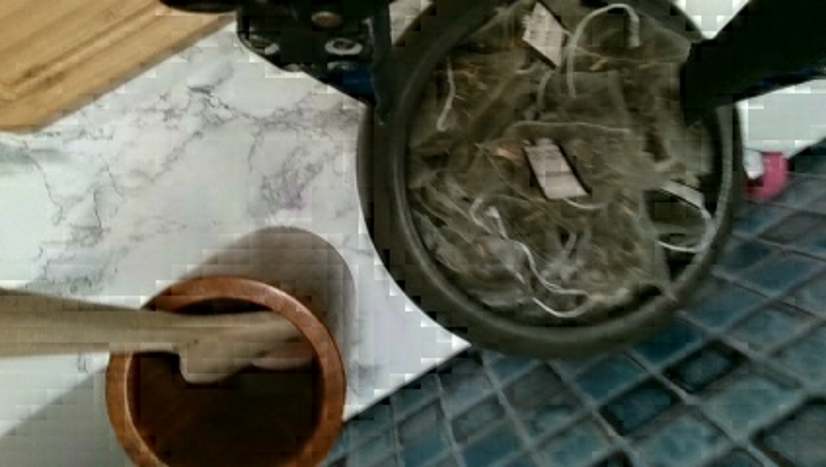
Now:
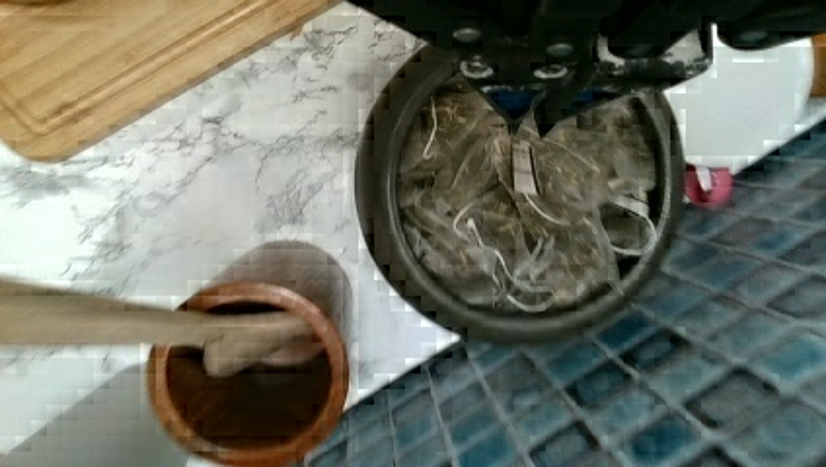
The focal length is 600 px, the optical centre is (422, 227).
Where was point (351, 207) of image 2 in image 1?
[353, 190]
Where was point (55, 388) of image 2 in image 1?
[26, 384]
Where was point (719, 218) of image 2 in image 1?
[769, 213]
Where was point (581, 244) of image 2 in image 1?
[622, 238]
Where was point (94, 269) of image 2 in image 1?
[69, 255]
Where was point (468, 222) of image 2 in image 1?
[489, 210]
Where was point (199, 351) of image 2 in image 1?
[173, 355]
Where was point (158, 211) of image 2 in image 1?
[141, 190]
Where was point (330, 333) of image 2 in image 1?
[324, 338]
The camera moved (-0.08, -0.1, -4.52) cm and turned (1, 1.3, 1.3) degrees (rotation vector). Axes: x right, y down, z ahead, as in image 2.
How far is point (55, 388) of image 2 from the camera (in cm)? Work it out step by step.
In image 1: (26, 384)
Lens distortion: small
Corrected for the turn = (26, 384) rotated by (-1, -1.3, -1.3) degrees = (8, 407)
Parallax in x = 8 - 55 = -47 px
Pixels from centre = 8 - 422 = -414 px
Depth = (focal length * move right - pixels from centre * move ahead) / parallax = (600 * (-0.08) - (-414) * (-4.52)) / (-47) = (-48 - 1871.28) / (-47) = -1919.28 / (-47) = 40.8 cm
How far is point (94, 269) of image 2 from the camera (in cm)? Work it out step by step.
In image 1: (69, 255)
Lens distortion: small
Corrected for the turn = (69, 255) rotated by (-1, -1.3, -1.3) degrees = (51, 274)
Parallax in x = 51 - 94 = -43 px
Pixels from centre = 51 - 422 = -371 px
Depth = (focal length * move right - pixels from centre * move ahead) / parallax = (600 * (-0.08) - (-371) * (-4.52)) / (-43) = (-48 - 1676.92) / (-43) = -1724.92 / (-43) = 40.1 cm
